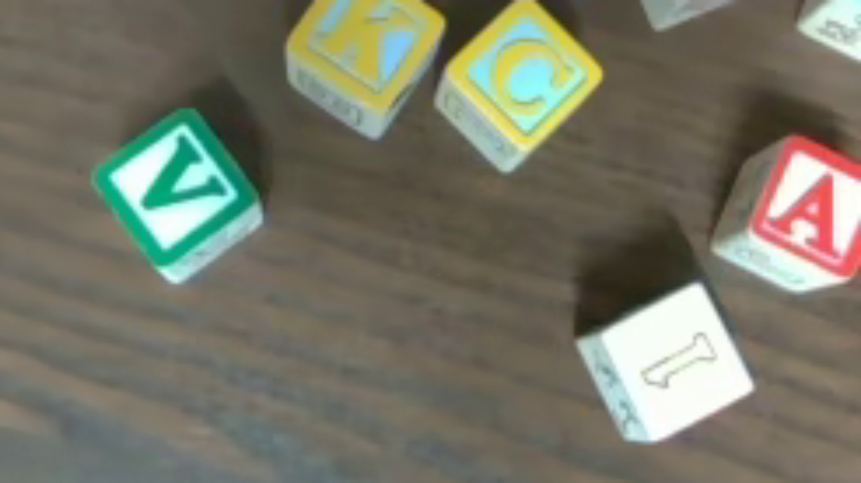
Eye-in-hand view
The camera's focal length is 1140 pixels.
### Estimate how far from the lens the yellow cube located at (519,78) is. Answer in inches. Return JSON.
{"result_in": 11}

